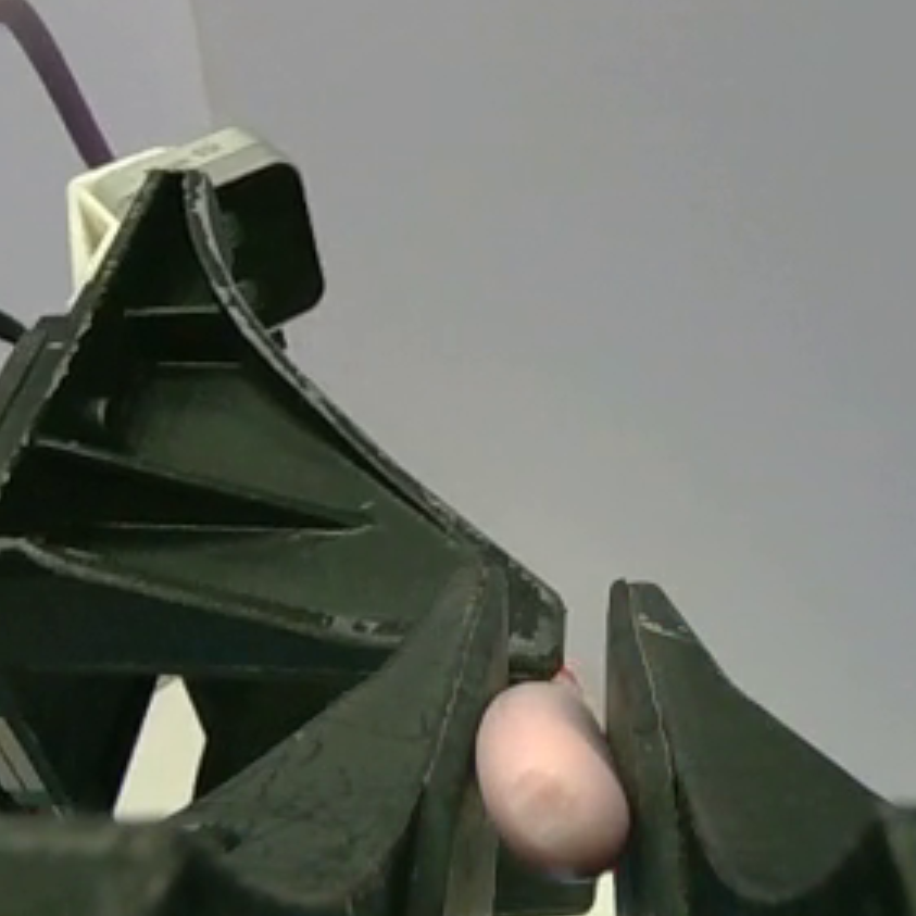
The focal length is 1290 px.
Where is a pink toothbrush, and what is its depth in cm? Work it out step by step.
Position in the image: (559, 774)
Opposite edges: (517, 683), (578, 875)
Size in the image = sqrt((578 - 517)**2 + (875 - 683)**2) = 201 px
True size ~ 1.7 cm
Depth = focal length * true size / size in the image = 1290 * 1.7 / 201 = 10.9 cm
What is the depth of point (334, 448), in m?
0.202
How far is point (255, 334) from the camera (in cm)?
21.5
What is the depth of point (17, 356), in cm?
20.3
